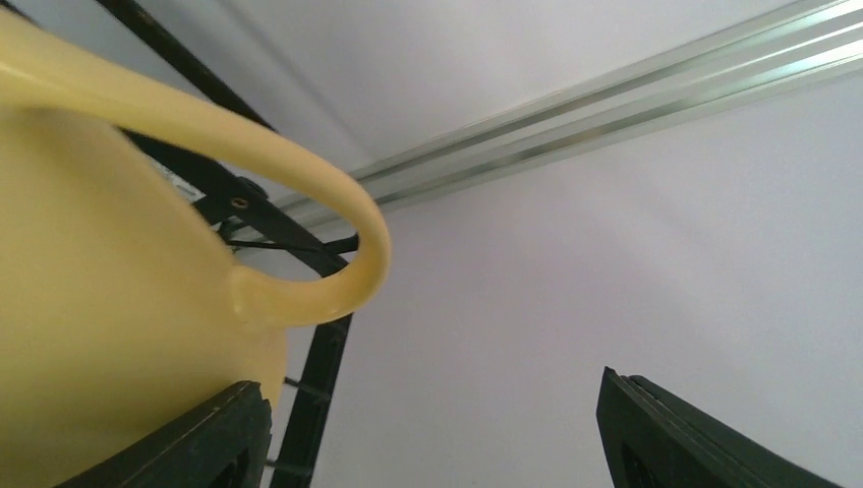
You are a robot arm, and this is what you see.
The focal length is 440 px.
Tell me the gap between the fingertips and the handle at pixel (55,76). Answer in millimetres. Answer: 84
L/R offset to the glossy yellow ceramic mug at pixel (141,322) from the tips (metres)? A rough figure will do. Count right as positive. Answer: -0.05
